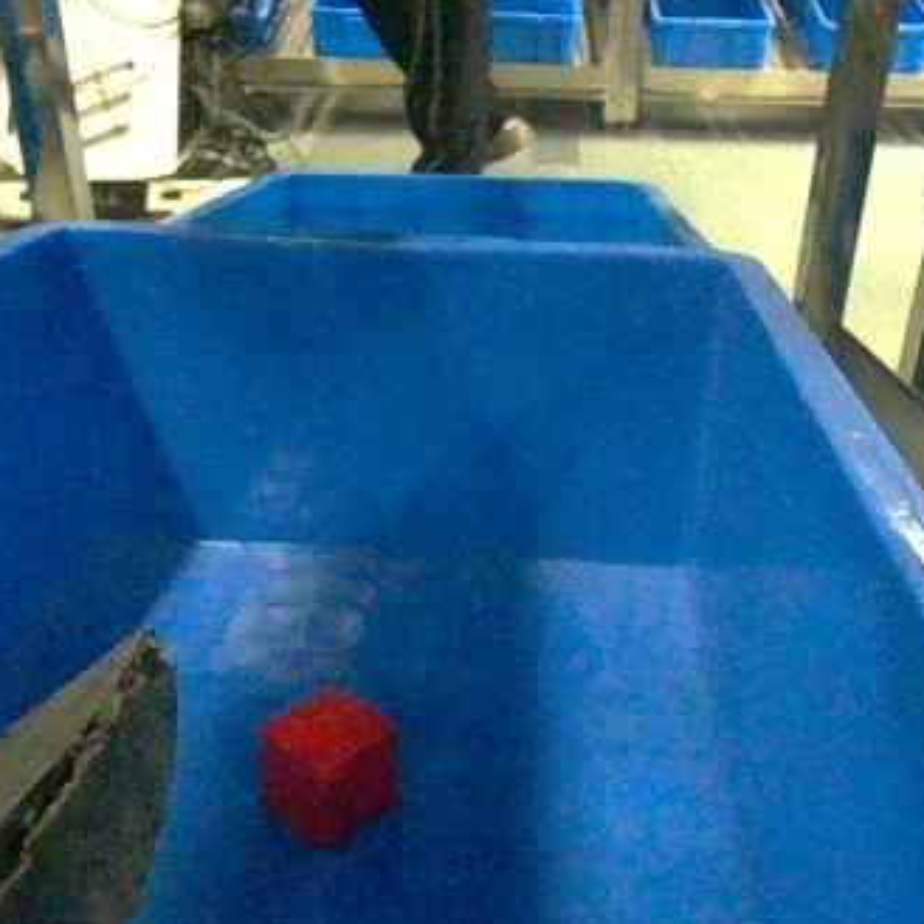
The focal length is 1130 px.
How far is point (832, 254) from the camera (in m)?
0.962
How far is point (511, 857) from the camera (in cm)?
39.7
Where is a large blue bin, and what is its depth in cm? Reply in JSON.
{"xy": [756, 807], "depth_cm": 39.1}
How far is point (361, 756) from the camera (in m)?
0.392
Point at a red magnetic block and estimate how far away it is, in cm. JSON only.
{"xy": [331, 745], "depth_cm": 39.1}
